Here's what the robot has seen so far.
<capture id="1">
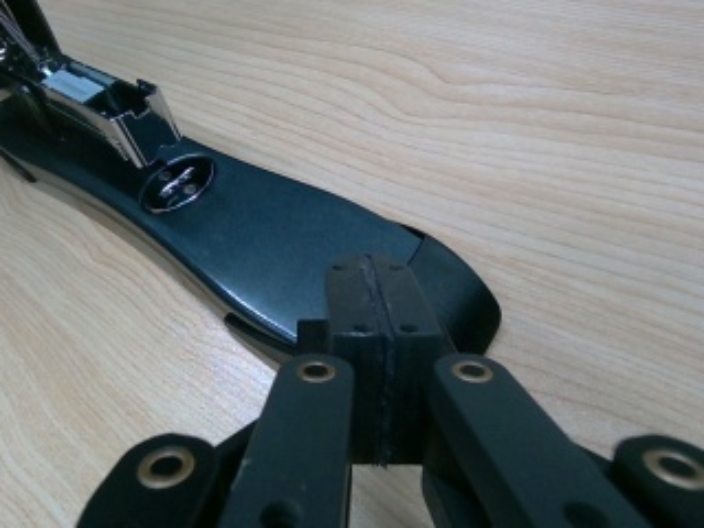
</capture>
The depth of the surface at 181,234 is 14 cm.
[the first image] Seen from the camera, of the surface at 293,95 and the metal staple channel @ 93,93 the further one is the surface at 293,95.
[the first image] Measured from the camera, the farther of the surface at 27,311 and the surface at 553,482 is the surface at 27,311.
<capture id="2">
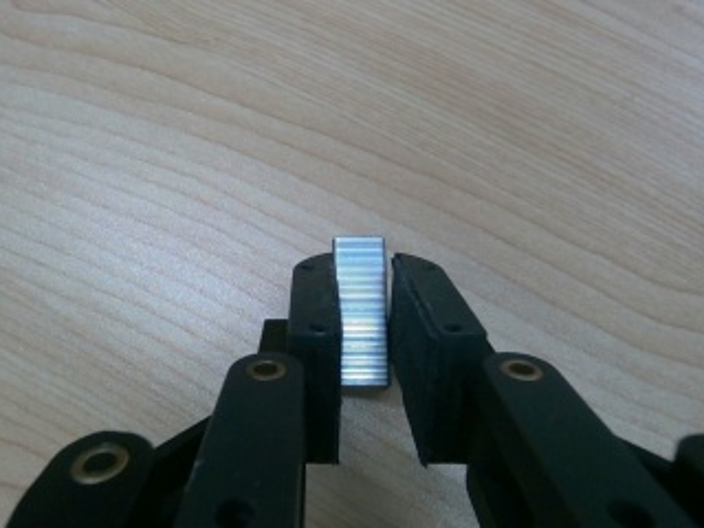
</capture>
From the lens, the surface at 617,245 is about 13 cm away.
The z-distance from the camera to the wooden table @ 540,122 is 14 cm.
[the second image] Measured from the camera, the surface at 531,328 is 12 cm away.
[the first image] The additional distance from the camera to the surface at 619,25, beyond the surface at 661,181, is 6 cm.
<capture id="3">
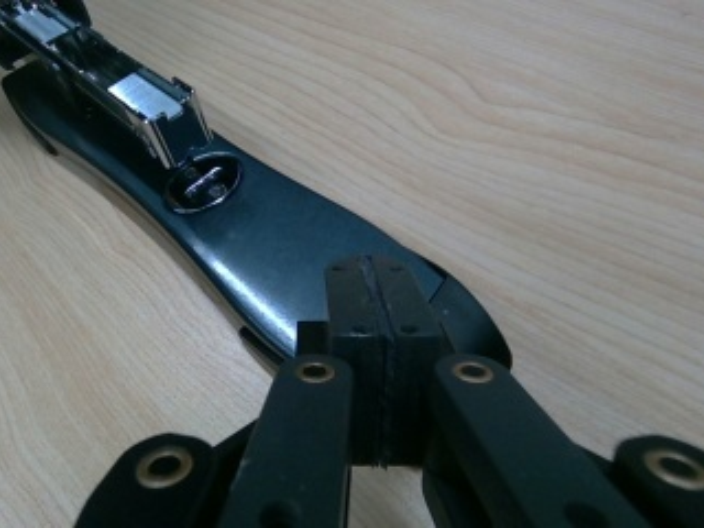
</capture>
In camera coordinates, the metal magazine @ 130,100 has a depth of 14 cm.
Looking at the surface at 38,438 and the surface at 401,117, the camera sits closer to the surface at 38,438.
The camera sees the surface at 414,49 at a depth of 22 cm.
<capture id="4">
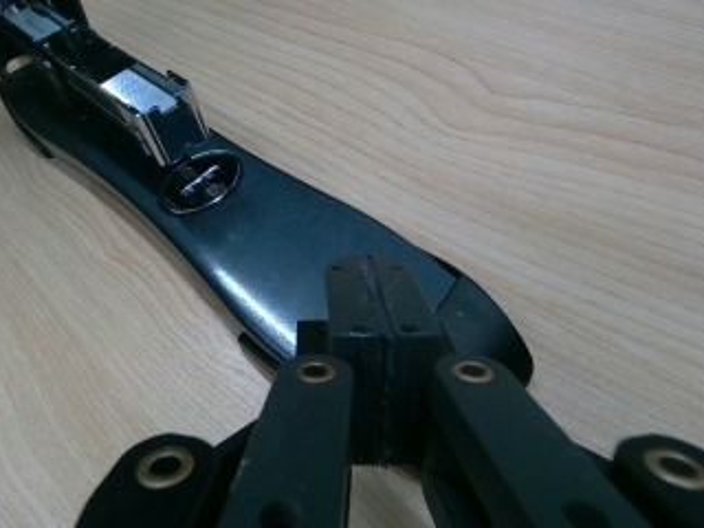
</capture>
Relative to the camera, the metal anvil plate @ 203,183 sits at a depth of 15 cm.
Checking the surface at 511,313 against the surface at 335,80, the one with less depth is the surface at 511,313.
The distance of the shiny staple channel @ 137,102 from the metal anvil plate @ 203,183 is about 3 cm.
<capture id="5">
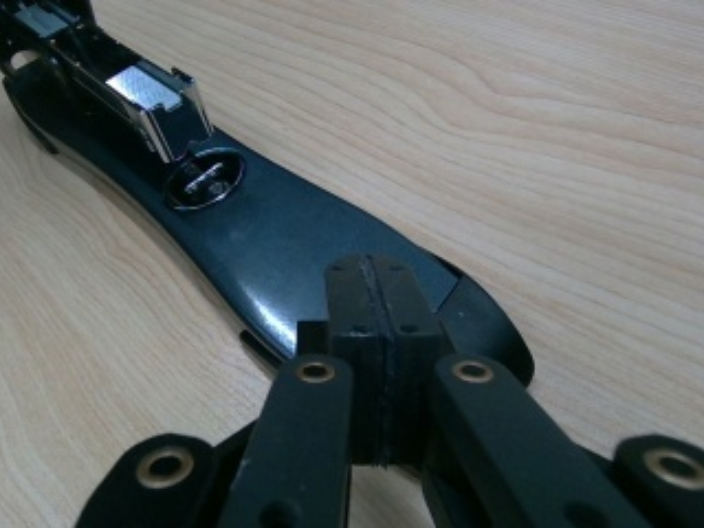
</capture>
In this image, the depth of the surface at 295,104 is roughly 19 cm.
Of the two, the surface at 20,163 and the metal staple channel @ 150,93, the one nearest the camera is the metal staple channel @ 150,93.
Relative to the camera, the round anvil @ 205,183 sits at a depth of 15 cm.
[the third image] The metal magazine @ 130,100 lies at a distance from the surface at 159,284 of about 6 cm.
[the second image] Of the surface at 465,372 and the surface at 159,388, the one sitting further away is the surface at 159,388.
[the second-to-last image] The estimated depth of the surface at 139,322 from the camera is 14 cm.
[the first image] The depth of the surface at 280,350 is 12 cm.
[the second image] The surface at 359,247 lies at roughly 10 cm from the camera.
